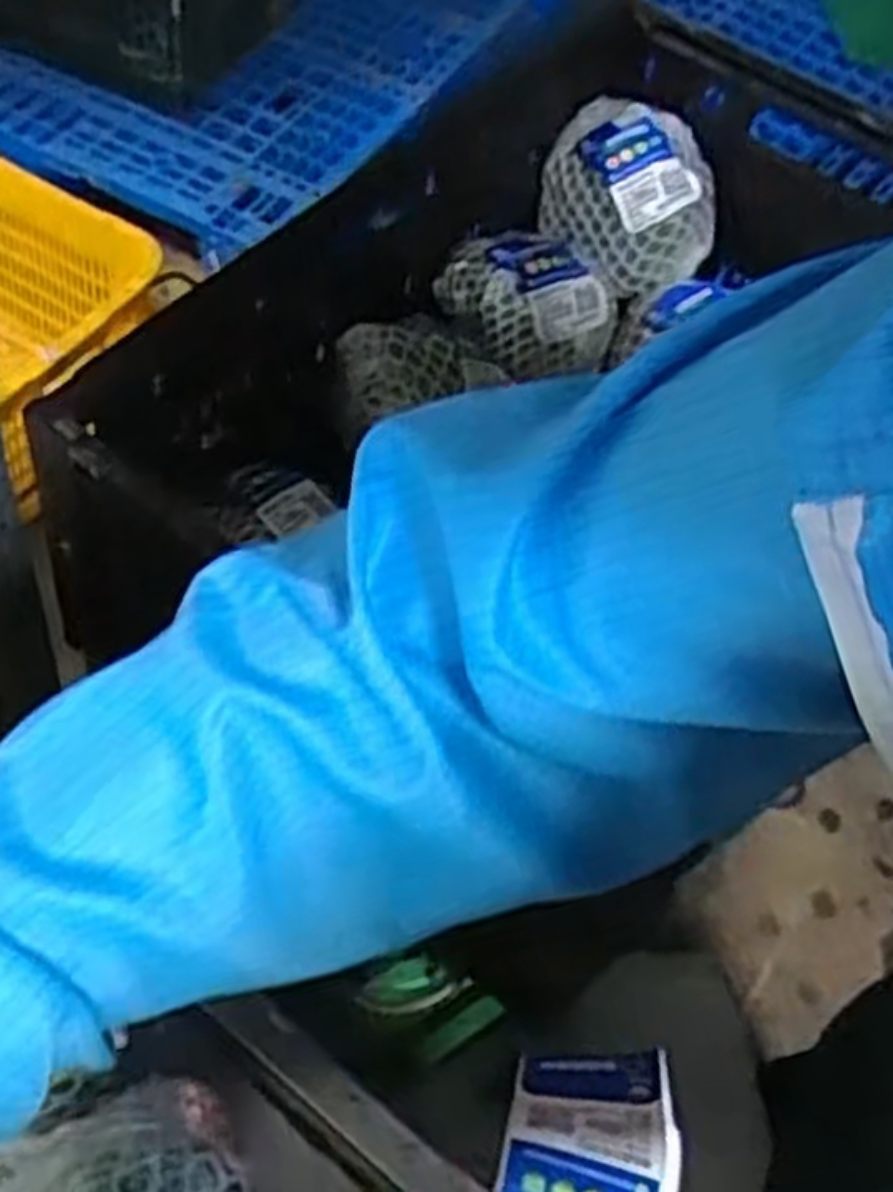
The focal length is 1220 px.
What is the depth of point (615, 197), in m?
0.899
